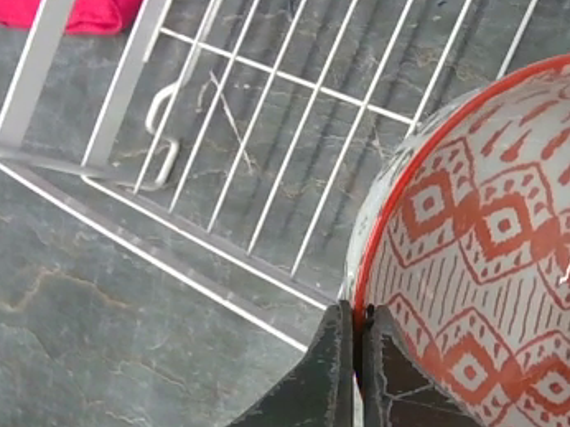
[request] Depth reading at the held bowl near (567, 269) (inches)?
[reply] 7.5 in.
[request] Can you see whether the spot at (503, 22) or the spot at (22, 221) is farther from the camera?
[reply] The spot at (22, 221).
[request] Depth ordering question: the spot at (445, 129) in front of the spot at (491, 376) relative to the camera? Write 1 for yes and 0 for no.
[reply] 1
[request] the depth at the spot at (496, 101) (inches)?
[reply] 6.3 in.
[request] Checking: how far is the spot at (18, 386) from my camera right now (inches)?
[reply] 17.5 in.
